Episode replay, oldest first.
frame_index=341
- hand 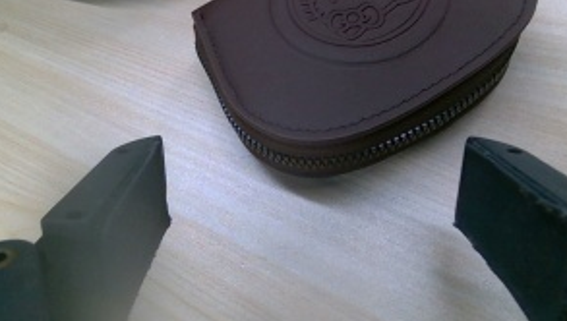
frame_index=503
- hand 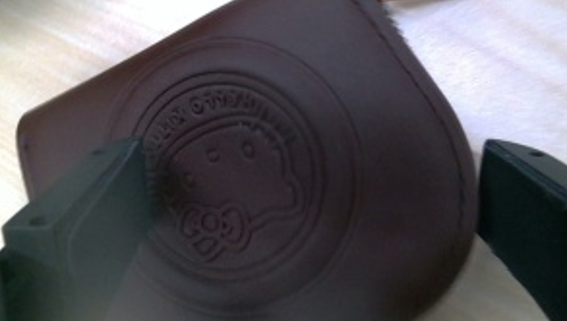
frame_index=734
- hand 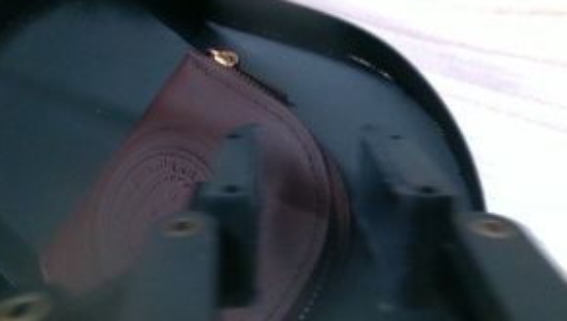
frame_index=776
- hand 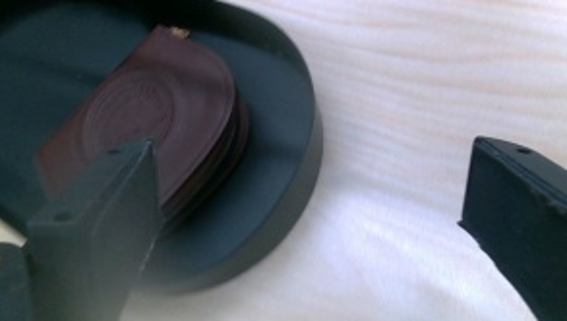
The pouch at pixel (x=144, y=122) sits 19.9 cm from the camera.
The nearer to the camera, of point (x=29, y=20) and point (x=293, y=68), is point (x=293, y=68).
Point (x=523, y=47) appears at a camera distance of 20.6 cm.
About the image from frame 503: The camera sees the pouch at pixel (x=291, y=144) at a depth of 9.5 cm.
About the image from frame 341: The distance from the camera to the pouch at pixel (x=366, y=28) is 13.3 cm.
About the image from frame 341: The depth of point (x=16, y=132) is 18.2 cm.
